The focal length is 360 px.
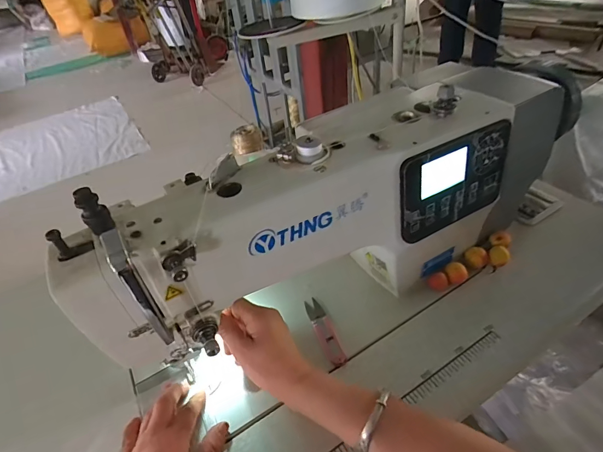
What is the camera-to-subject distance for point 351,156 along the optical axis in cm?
33.8

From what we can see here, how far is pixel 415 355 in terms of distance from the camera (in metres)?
0.42

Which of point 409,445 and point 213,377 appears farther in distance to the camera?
point 213,377

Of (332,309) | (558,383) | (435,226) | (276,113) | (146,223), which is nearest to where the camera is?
(146,223)

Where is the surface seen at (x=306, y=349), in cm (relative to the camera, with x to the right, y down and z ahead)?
(0.6, 15.4, 44.8)

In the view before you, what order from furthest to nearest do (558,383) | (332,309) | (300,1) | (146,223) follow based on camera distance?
(558,383) > (300,1) > (332,309) > (146,223)

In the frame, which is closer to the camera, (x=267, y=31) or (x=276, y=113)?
(x=267, y=31)

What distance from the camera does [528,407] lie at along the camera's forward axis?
680mm

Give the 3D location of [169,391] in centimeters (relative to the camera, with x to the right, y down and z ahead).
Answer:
(-14.0, 17.6, 38.3)

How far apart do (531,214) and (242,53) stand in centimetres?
164.5

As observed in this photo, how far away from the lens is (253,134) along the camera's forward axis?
6.205 ft

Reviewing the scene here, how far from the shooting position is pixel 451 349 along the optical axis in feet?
1.36

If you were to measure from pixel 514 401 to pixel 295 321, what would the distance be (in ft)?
2.25

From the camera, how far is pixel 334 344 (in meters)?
0.43

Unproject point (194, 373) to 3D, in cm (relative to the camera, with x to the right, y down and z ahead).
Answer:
(-12.7, 17.5, 42.9)

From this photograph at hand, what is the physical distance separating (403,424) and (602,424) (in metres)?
0.53

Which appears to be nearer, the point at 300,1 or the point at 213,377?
the point at 213,377

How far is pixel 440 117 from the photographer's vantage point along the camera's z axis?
1.209 ft

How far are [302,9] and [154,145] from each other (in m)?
1.99

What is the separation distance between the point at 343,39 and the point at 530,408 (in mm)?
902

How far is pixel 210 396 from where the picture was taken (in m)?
0.41

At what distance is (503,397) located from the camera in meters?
0.86

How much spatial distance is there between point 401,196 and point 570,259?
47.7 centimetres
